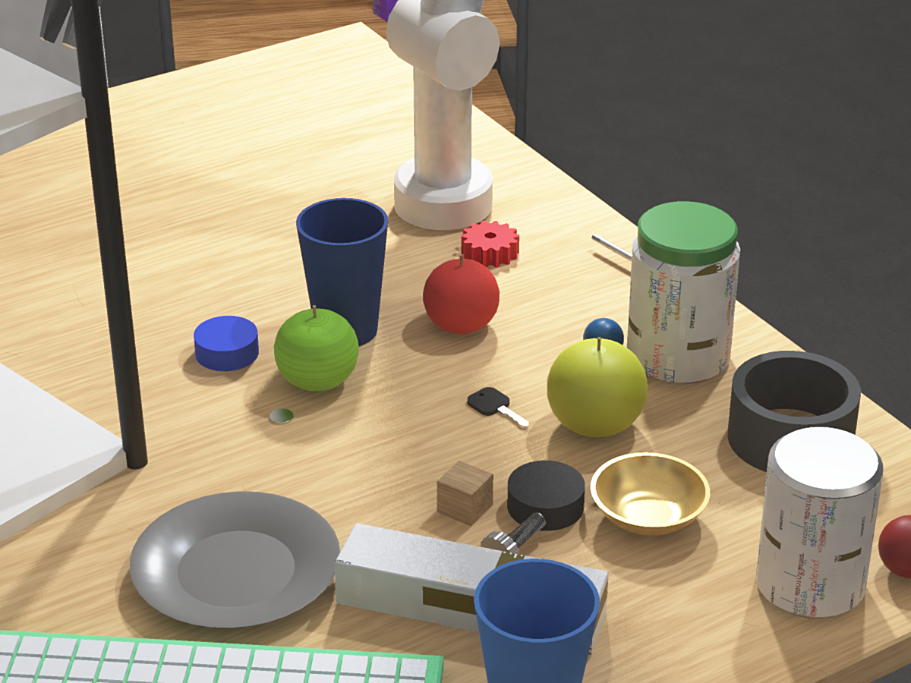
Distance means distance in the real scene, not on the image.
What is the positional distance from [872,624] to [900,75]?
2.433 metres

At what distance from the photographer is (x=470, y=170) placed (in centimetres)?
177.6

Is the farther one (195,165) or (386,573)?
(195,165)

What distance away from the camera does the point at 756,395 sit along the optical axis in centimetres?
154.1

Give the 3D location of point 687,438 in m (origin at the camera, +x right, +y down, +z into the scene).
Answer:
(0.174, 0.072, 1.527)

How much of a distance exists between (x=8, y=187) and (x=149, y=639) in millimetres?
645

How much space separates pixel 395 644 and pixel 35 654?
0.232 metres

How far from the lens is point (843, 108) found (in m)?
3.534

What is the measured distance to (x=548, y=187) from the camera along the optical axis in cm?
183.8

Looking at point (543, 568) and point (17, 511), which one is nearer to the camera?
point (543, 568)

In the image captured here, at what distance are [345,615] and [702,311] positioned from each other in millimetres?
376

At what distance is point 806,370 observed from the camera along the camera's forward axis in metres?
1.535

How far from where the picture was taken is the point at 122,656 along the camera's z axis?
1.307 m

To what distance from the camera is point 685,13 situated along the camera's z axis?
3854mm

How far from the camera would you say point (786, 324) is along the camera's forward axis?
2.977 metres

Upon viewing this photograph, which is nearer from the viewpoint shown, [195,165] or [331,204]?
[331,204]

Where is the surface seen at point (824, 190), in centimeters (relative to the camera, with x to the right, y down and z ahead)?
(59.8, -24.4, 329.9)
